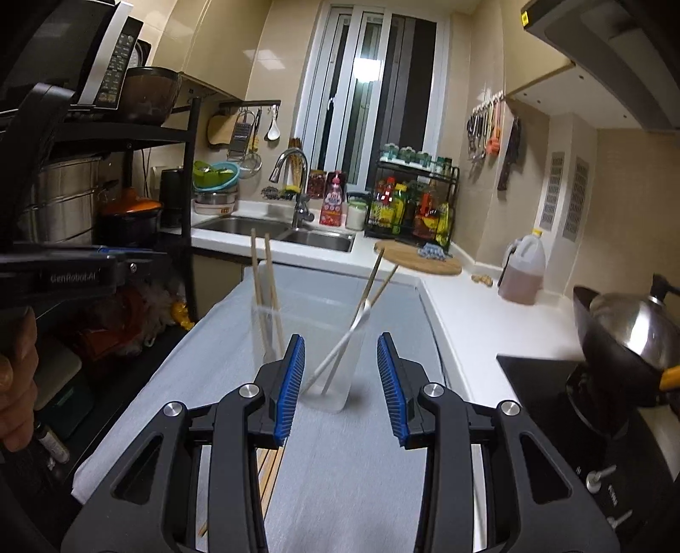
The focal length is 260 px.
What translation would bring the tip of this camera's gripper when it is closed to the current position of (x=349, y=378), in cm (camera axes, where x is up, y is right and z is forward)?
(-9.5, 1.3, 19.8)

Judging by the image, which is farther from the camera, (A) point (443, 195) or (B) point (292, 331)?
(A) point (443, 195)

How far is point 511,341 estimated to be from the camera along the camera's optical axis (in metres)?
0.479

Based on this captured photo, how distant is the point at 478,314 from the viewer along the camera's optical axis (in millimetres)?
589

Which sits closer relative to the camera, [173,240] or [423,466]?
[423,466]

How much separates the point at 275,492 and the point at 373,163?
1.392 m

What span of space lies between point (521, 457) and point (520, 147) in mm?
1005

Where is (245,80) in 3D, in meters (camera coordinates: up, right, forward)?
(1.076, -0.514, 1.046)

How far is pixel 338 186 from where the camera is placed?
1.216m

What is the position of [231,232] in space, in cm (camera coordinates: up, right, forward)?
(19.4, -45.2, 101.4)

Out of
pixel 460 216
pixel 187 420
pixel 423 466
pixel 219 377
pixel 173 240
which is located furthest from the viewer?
pixel 460 216

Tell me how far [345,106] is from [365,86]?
0.168 metres

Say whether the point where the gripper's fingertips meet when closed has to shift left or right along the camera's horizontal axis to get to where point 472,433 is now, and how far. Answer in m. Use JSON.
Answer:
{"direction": "right", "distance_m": 0.039}

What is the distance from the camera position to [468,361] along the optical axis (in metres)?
0.407

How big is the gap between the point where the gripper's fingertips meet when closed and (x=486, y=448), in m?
0.085

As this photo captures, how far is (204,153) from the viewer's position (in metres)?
1.236

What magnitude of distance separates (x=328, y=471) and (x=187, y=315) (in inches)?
35.02

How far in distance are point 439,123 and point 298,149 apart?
0.763 metres

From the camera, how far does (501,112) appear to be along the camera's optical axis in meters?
0.657

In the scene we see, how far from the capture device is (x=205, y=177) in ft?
3.440

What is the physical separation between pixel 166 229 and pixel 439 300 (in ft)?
3.284

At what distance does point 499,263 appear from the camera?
2.733 feet

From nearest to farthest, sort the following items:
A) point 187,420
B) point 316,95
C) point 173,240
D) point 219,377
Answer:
point 187,420 → point 219,377 → point 173,240 → point 316,95

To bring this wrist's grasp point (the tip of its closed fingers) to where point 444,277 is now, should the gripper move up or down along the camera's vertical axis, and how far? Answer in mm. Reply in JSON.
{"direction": "up", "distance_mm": 38}

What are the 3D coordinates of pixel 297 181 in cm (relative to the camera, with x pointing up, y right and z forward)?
(51.1, -22.2, 129.7)

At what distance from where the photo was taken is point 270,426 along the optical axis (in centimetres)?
6.3

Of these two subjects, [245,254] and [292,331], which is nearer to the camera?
[292,331]
